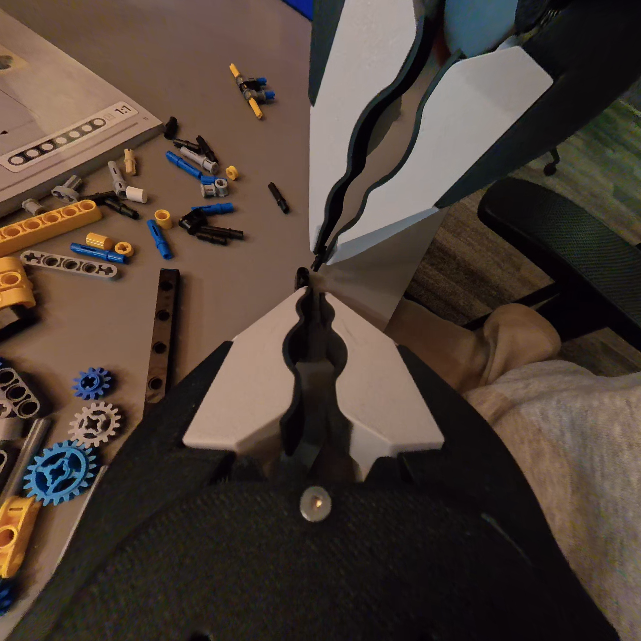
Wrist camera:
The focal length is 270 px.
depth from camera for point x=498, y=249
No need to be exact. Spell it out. One hundred thirty-three centimetres.
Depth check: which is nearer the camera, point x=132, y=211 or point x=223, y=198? Point x=132, y=211.
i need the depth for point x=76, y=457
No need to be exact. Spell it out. Eleven centimetres.
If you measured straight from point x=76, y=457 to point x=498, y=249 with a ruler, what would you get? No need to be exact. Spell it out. One hundred sixty-one centimetres.
